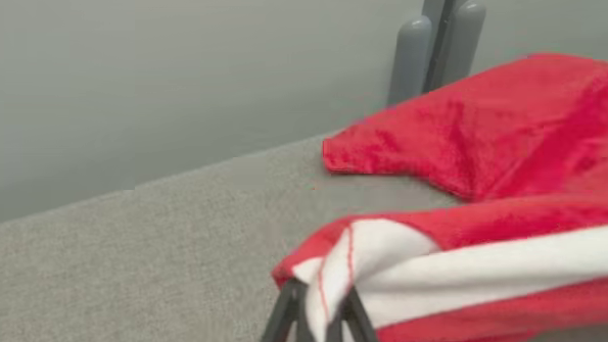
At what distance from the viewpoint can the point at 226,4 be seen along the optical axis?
49.0cm

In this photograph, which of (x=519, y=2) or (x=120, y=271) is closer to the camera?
(x=120, y=271)

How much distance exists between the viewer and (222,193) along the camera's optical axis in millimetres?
285

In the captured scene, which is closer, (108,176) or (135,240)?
(135,240)

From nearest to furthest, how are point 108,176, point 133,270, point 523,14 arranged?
point 133,270 < point 108,176 < point 523,14

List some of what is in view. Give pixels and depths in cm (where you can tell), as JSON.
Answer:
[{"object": "grey post", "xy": [438, 16], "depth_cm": 60.1}, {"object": "white hem", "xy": [351, 261]}]

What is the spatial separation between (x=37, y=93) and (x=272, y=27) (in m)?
0.229

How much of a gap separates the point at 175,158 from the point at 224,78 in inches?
4.64

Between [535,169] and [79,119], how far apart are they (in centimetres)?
43.8

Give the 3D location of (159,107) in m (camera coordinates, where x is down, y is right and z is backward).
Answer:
(-0.064, -0.149, -0.546)

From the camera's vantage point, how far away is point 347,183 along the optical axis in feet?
0.930

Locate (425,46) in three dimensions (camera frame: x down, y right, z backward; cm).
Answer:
(-14.2, 14.1, -59.9)

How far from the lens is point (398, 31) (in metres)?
0.584

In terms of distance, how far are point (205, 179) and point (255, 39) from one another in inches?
10.50

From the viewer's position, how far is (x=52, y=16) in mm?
445

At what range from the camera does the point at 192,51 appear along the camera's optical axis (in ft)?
1.679

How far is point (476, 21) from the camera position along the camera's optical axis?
615 millimetres

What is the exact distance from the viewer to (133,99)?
52.8 cm
